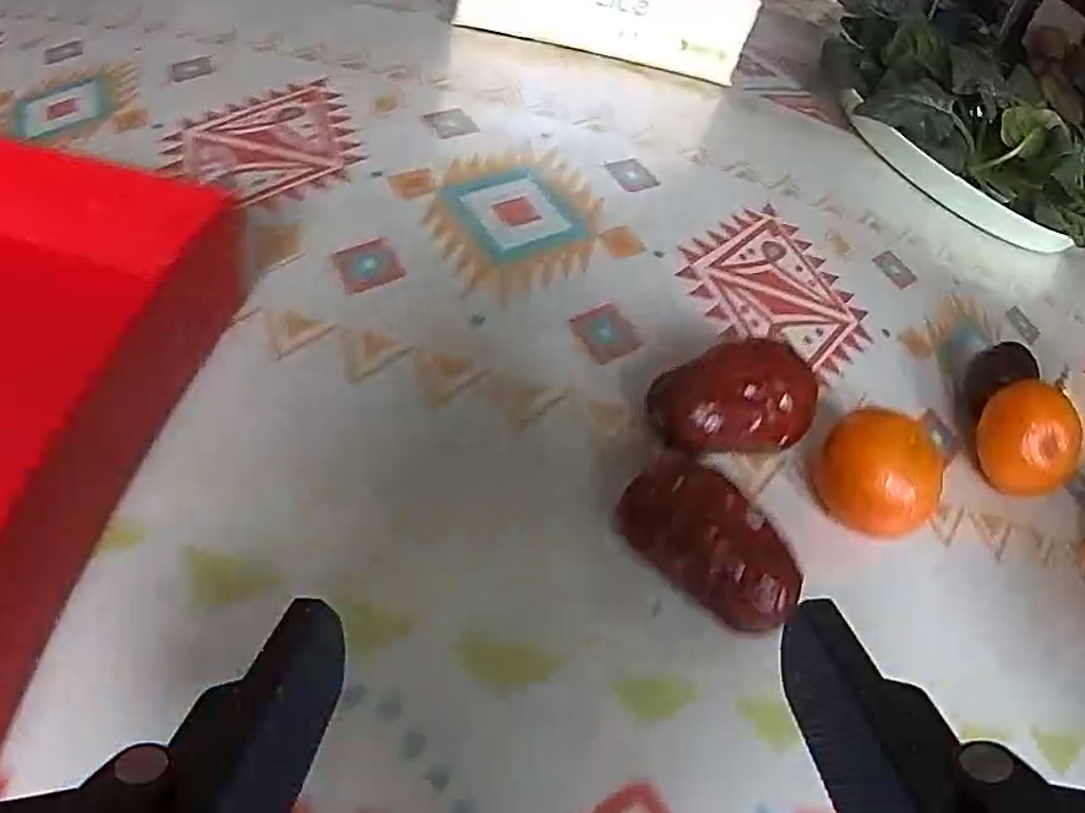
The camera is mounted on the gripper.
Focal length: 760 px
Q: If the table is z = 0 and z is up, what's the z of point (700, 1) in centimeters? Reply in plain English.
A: Relative to the table, the height of point (700, 1) is 4.3 cm.
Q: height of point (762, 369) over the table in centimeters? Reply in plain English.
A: Relative to the table, the height of point (762, 369) is 2.7 cm.
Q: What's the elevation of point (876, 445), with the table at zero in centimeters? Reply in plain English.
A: Measured up from the table, point (876, 445) is at 2.6 cm.
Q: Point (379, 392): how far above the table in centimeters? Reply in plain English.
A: Measured up from the table, point (379, 392) is at 0.0 cm.
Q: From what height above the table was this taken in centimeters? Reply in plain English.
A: The lens's height over the table is 14.5 cm.
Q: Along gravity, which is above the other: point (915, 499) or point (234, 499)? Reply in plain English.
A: Of point (915, 499) and point (234, 499), point (915, 499) is higher.
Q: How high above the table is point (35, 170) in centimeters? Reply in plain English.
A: Measured up from the table, point (35, 170) is at 3.0 cm.
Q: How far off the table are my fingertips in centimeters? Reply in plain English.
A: The tool tip's height over the table is 2.5 cm.
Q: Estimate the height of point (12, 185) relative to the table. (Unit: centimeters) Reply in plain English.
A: Relative to the table, the height of point (12, 185) is 2.4 cm.
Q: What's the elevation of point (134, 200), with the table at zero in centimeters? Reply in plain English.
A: Point (134, 200) is 2.9 cm above the table.
